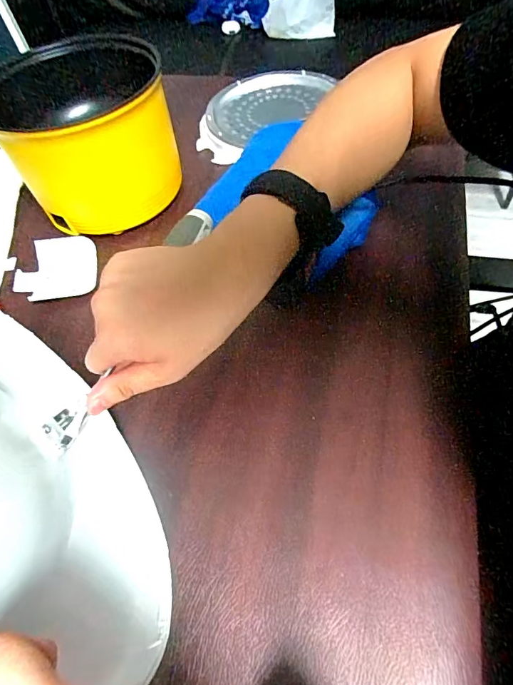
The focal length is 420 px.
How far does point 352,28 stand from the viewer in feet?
5.09

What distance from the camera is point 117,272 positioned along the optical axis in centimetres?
25.4

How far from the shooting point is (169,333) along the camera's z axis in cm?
24.8

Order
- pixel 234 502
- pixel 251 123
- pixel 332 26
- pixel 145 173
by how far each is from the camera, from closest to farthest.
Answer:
pixel 234 502, pixel 145 173, pixel 251 123, pixel 332 26

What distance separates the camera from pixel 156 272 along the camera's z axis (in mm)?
252

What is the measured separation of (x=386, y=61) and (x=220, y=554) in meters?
0.38

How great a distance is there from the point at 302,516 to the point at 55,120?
486 mm

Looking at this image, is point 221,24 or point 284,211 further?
point 221,24

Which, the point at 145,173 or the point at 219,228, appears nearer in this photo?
the point at 219,228

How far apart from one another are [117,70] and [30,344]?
35.4 cm

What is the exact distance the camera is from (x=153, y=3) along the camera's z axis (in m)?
1.80

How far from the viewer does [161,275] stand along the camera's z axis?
0.25 meters

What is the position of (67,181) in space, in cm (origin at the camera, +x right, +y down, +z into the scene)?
(-19.1, -16.0, 42.5)

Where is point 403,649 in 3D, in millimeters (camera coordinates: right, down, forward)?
(82, 173, 228)

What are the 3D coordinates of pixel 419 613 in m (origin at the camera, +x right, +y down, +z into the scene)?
(0.094, 0.158, 0.237)

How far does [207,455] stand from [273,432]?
51mm

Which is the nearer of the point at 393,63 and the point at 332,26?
the point at 393,63

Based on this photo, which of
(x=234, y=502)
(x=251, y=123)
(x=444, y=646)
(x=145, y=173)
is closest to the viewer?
(x=444, y=646)

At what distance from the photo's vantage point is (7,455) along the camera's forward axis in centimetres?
24.1

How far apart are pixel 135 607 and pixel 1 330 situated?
0.18 m

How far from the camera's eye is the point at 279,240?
266 mm

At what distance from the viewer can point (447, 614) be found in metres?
0.23

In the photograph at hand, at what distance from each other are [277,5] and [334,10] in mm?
197
